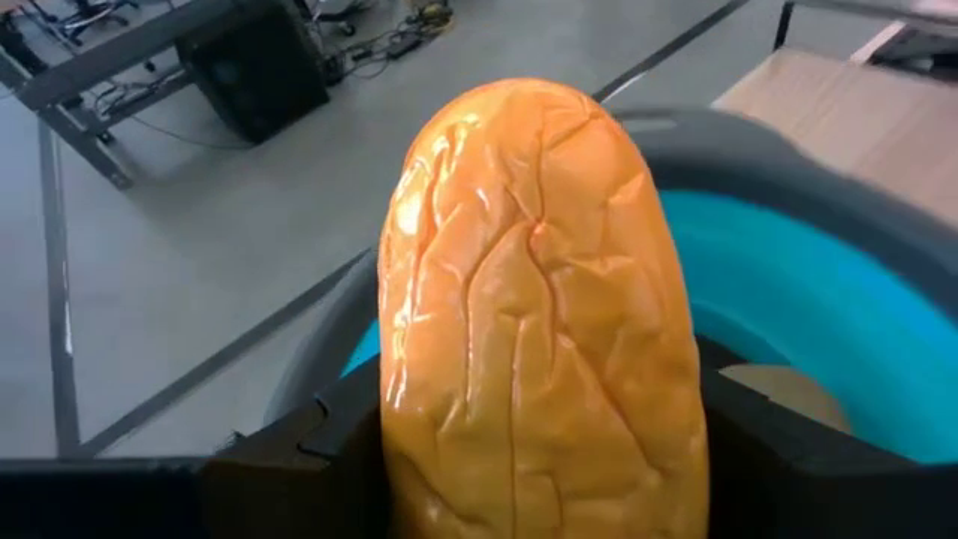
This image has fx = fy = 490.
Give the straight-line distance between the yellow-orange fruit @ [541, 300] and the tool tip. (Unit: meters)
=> 0.044
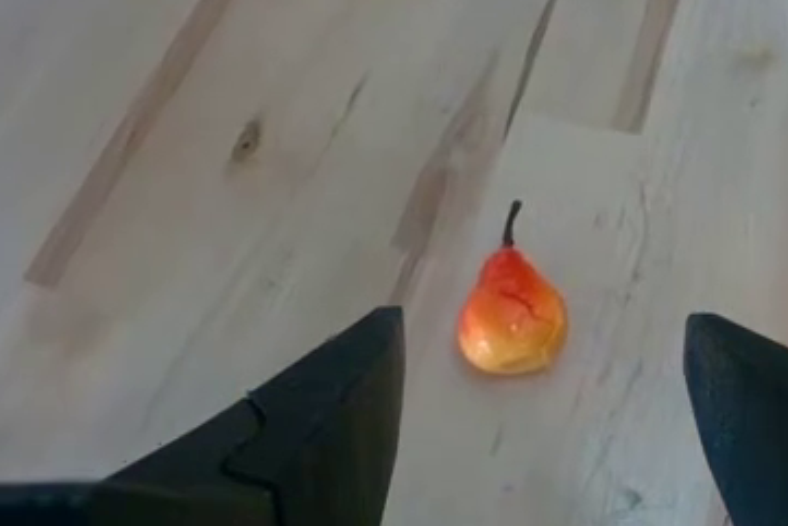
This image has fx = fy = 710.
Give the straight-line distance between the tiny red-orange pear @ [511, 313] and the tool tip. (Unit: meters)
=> 0.079
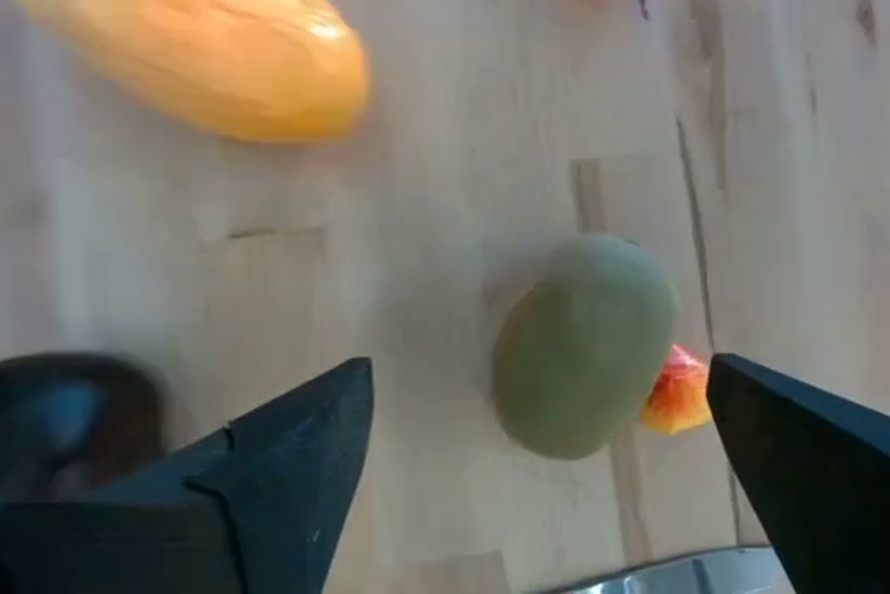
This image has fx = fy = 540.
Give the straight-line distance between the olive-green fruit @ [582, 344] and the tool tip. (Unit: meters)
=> 0.041
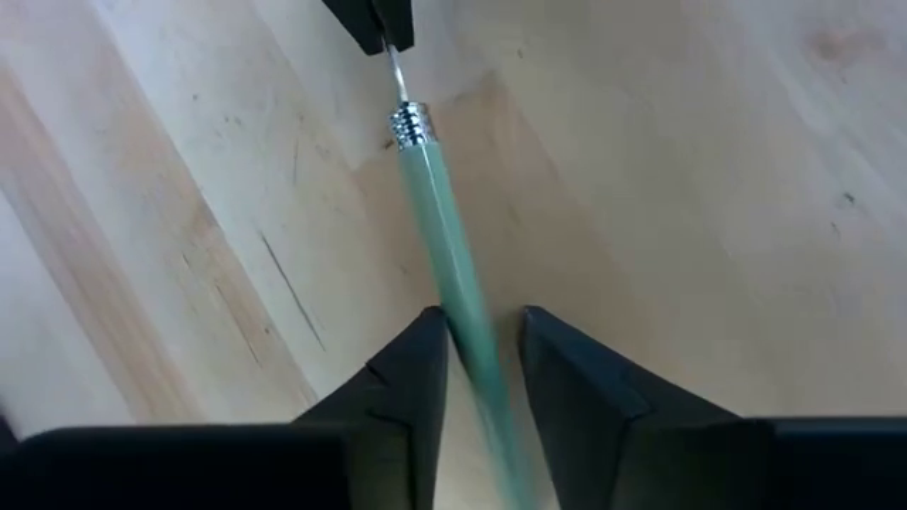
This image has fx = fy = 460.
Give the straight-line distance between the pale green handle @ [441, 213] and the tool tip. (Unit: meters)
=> 0.032
